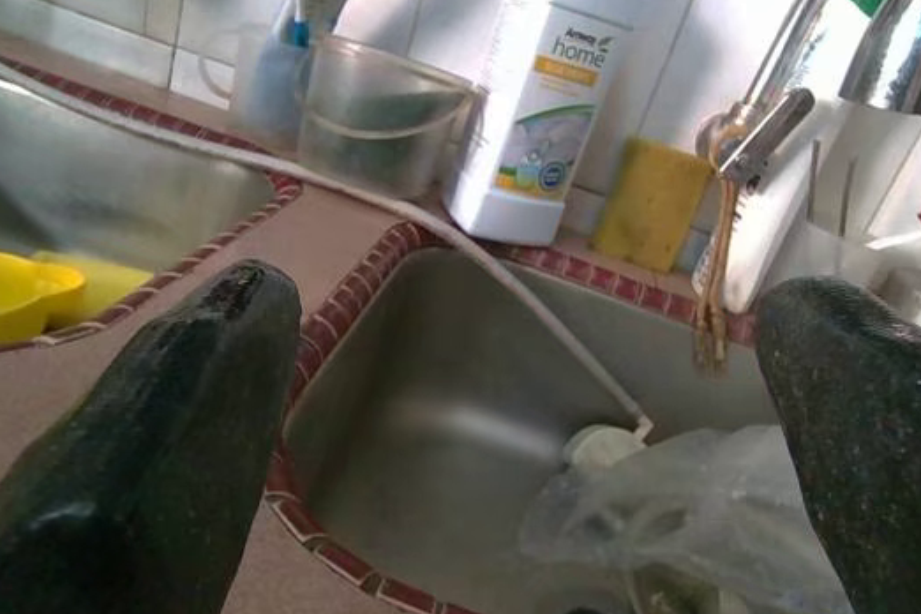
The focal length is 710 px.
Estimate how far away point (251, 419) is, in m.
0.08
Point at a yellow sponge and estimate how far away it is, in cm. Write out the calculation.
Position in the image: (662, 182)
Endpoints: (631, 261), (672, 149)
Span in pixels = sqrt((672 - 631)**2 + (261 - 149)**2) = 119 px
Physical span ~ 9.0 cm
Distance = focal length * physical span / span in pixels = 710 * 9.0 / 119 = 53.7 cm
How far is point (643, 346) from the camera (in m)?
0.51
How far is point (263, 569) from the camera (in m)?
0.19
